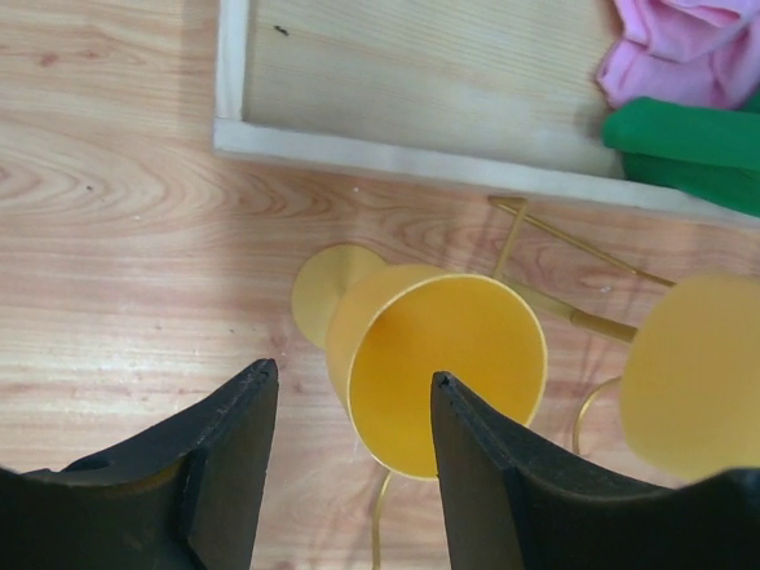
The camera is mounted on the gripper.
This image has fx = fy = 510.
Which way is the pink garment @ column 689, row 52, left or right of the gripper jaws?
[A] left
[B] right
[B] right
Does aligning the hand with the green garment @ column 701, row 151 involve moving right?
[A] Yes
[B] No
[A] Yes
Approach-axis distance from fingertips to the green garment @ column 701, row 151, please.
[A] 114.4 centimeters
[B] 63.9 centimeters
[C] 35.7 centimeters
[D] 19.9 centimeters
[D] 19.9 centimeters
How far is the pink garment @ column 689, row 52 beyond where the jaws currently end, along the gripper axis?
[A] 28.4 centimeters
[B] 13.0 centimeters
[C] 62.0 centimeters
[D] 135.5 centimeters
[A] 28.4 centimeters
